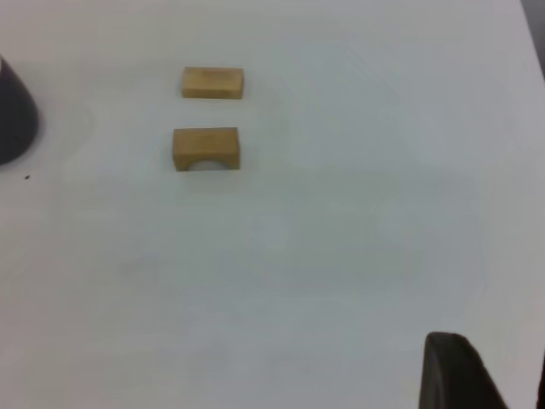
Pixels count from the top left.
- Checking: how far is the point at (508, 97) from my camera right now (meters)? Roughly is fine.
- 0.58 meters
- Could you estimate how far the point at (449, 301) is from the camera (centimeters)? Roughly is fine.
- 48 centimeters
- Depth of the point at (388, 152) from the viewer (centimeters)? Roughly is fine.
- 55 centimeters
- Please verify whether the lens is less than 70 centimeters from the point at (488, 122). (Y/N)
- Y
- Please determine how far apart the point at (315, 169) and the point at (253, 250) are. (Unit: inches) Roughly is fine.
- 4 inches
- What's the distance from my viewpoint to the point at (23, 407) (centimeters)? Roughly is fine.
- 44 centimeters
